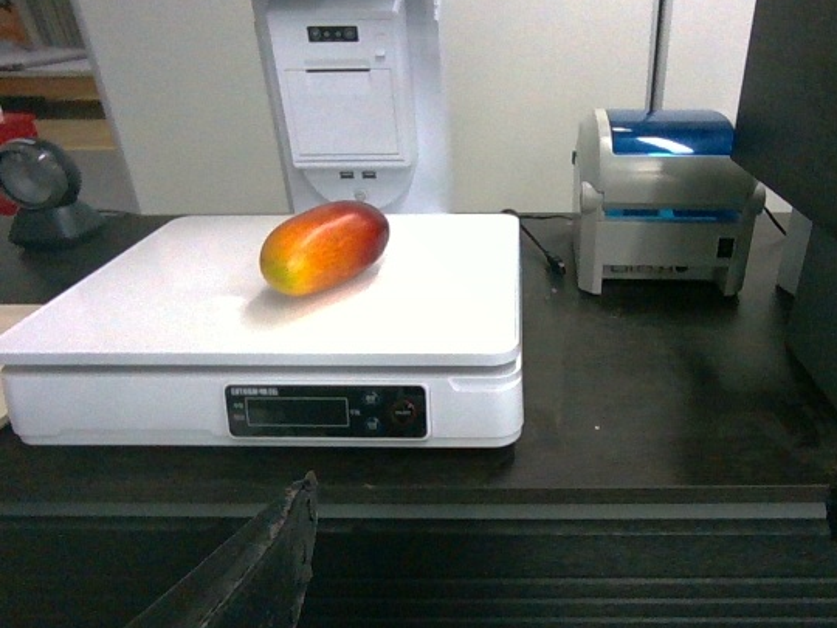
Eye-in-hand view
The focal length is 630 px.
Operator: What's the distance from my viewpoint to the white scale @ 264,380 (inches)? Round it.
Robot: 16
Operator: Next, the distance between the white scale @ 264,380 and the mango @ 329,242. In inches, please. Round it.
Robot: 4
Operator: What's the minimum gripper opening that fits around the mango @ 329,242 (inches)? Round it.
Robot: 2
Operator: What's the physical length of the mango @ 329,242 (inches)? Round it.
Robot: 4
